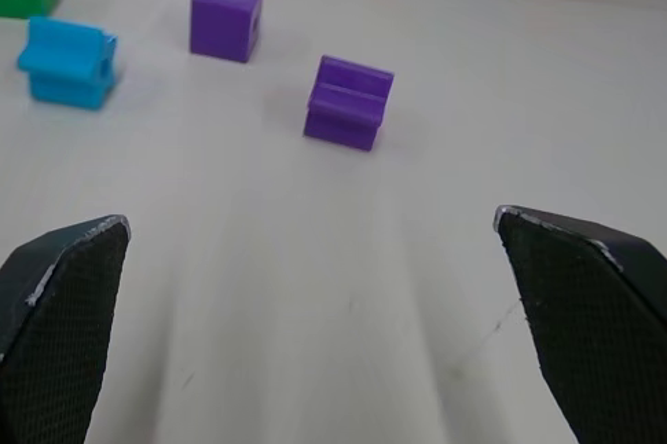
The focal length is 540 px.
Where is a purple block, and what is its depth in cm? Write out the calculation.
Position in the image: (226, 6)
Opposite edges: (192, 12), (258, 24)
Size in pixels = sqrt((258 - 192)^2 + (24 - 12)^2) = 67 px
True size: about 3.1 cm
Distance from the camera = focal length * true size / size in pixels = 540 * 3.1 / 67 = 25.0 cm
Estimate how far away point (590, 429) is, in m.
0.075
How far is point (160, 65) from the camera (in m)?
0.248
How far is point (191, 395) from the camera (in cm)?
13.4
